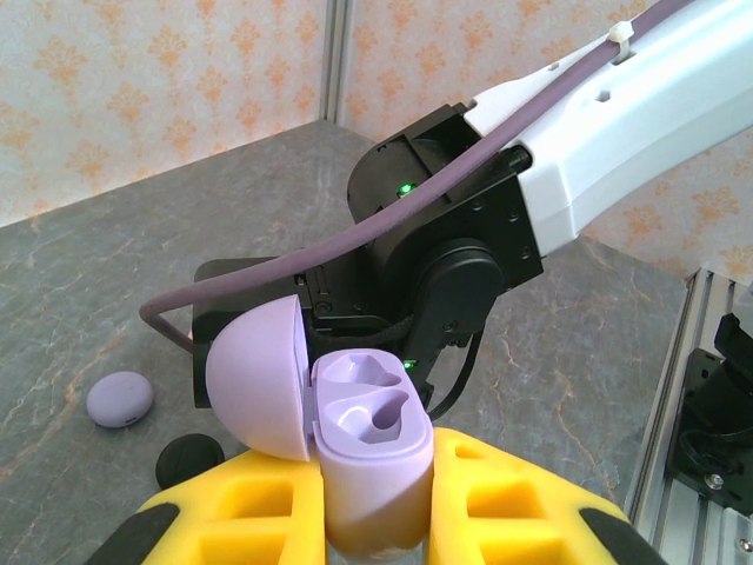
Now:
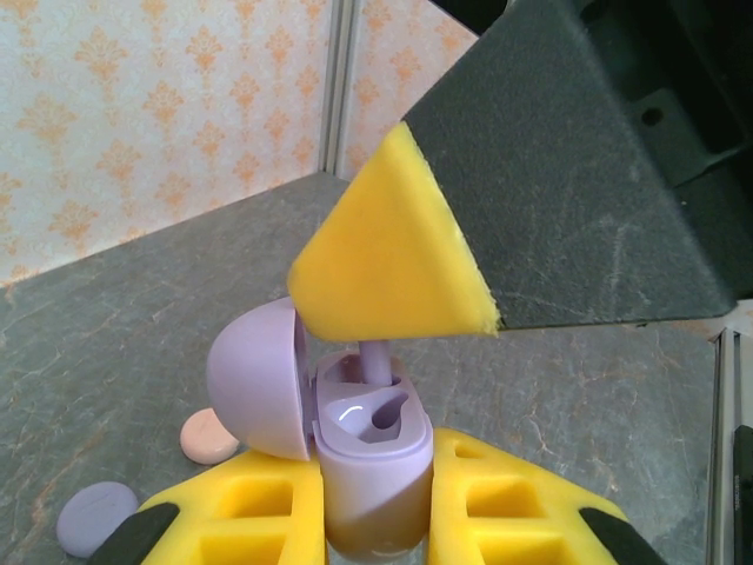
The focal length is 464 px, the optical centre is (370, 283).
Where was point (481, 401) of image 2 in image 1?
hidden
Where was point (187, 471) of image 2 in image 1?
[193, 368]
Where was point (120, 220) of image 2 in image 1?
[131, 161]
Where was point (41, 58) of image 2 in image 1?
[52, 0]
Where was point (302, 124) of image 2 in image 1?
[303, 71]
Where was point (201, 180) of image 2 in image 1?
[206, 125]
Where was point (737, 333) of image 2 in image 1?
[711, 273]
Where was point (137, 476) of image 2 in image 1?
[151, 371]
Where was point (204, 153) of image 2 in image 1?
[207, 98]
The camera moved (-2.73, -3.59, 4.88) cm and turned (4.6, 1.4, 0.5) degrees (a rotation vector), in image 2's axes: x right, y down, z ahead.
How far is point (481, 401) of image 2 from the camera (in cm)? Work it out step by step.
In image 1: hidden, so can't triangulate
Estimated depth ≈ 47.9 cm
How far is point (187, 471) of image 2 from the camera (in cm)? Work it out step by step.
In image 1: (193, 368)
Lens distortion: small
Corrected for the turn = (193, 368) rotated by (-4.6, -1.4, -0.5) degrees = (177, 410)
Disparity in y = 410 - 471 = -61 px
Pixels from centre = 410 - 283 = 127 px
Depth = (focal length · move down - pixels from centre · move ahead) / disparity = (464 · (-3.59) - 127 · 4.88) / (-61) = (-1665.76 - 619.76) / (-61) = -2285.52 / (-61) = 37.5 cm
